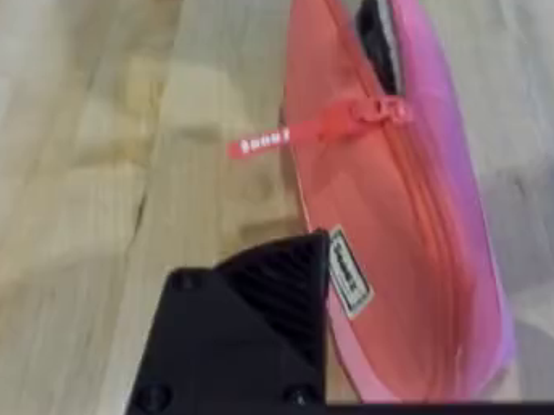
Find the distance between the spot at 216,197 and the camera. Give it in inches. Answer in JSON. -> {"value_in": 13.0}
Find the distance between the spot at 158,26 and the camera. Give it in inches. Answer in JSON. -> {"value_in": 16.1}
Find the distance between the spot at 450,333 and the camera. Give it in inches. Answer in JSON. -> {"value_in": 8.2}
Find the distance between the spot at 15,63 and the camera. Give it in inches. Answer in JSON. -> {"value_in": 15.6}
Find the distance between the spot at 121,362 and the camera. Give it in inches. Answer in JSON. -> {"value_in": 11.1}
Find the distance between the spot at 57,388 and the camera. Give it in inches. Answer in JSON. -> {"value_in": 11.0}
